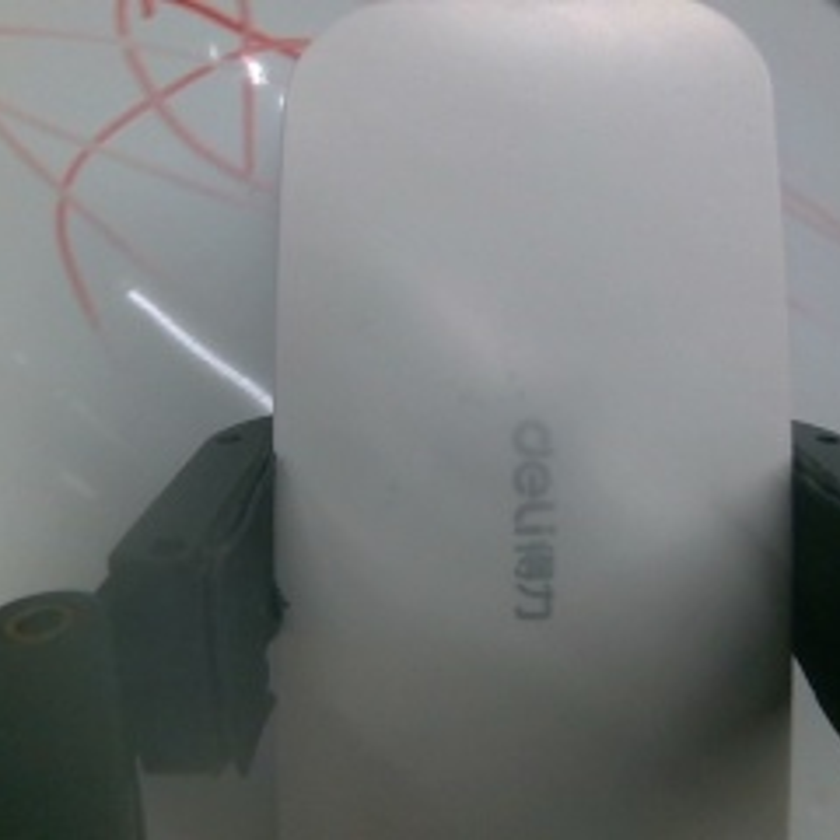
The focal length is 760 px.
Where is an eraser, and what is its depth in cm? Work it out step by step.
Position in the image: (537, 351)
Edges: (278, 420), (789, 420)
Size in pixels = 789 − 278 = 511 px
Real size ≈ 5.8 cm
Distance = focal length × real size ÷ size in pixels = 760 × 5.8 ÷ 511 = 8.6 cm
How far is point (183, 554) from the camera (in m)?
0.070
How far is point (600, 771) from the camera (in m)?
0.085
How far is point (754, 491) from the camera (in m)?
0.086
